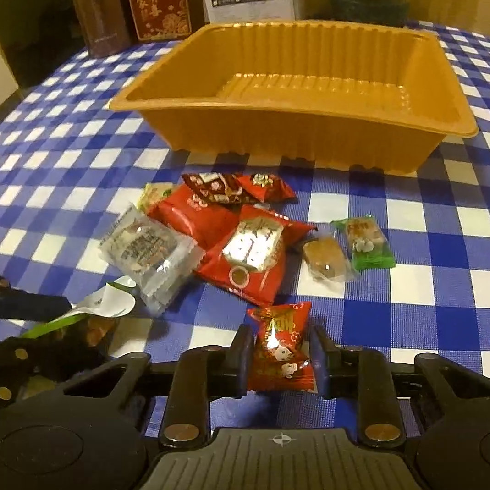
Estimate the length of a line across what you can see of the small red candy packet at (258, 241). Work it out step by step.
Actual size ≈ 5.1 cm
Endpoints: (231, 292), (274, 213)
Size in the image = √((274 − 231)² + (292 − 213)²) = 90 px
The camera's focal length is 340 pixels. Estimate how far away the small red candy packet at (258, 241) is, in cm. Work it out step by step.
Depth = focal length × actual size ÷ size in the image = 340 × 5.1 ÷ 90 = 19.3 cm
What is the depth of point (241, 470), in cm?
4.8
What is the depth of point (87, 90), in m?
0.401
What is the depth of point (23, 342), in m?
0.129
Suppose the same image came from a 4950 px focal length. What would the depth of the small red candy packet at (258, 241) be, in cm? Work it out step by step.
Depth = focal length × actual size ÷ size in the image = 4950 × 5.1 ÷ 90 = 280.5 cm
